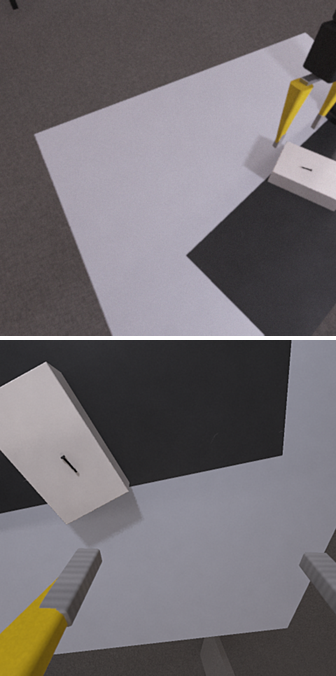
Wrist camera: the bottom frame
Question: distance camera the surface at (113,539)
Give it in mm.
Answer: 307 millimetres.

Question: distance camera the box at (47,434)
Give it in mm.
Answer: 200 millimetres.

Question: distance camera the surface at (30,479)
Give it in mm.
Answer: 214 millimetres.

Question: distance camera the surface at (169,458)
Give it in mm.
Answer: 271 millimetres.

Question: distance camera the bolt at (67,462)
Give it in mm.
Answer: 210 millimetres.

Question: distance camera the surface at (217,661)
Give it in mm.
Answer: 1416 millimetres.

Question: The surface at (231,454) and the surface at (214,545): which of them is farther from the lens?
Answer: The surface at (214,545).

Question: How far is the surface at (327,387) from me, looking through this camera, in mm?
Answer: 269 millimetres.

